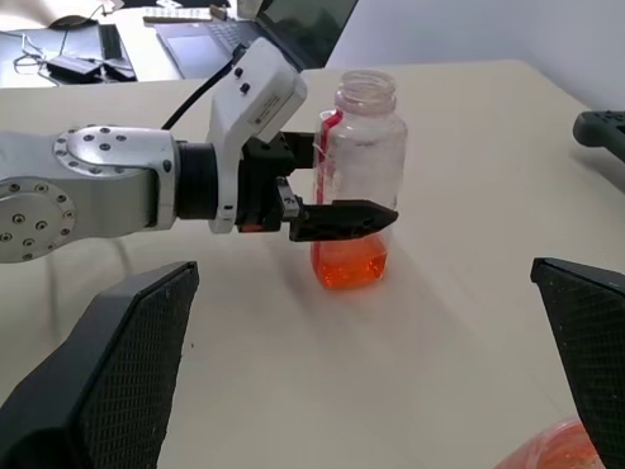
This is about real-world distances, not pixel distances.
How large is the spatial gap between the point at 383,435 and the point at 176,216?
0.190 metres

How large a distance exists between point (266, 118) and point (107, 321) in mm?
235

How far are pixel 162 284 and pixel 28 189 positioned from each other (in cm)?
21.5

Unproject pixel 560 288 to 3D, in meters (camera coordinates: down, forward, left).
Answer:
(0.010, 0.093, -0.047)

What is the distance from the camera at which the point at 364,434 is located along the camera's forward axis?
0.308m

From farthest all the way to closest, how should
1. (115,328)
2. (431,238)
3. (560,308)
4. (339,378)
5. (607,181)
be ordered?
(607,181) > (431,238) > (339,378) > (560,308) > (115,328)

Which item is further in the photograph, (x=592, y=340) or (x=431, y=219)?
(x=431, y=219)

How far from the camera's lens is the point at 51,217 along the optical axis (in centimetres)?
27.4

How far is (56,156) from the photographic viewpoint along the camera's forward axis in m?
0.277

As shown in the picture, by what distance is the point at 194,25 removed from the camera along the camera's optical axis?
3.842 ft

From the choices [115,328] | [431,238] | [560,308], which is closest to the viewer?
[115,328]

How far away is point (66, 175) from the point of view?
269 millimetres

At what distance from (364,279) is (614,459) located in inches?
12.60

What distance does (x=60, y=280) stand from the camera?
36.5 centimetres

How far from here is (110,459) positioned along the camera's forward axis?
0.209 feet

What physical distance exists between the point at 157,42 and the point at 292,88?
3.143 feet

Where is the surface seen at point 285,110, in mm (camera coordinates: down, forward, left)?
(-73, 294, 15)

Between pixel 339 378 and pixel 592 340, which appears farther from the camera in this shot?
pixel 339 378

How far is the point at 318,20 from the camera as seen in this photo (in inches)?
40.60

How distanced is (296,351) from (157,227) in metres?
0.125

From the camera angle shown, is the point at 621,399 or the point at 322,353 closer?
the point at 621,399

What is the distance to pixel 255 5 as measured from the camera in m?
1.243

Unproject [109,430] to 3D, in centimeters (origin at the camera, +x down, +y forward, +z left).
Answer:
(2.5, 6.4, 2.6)
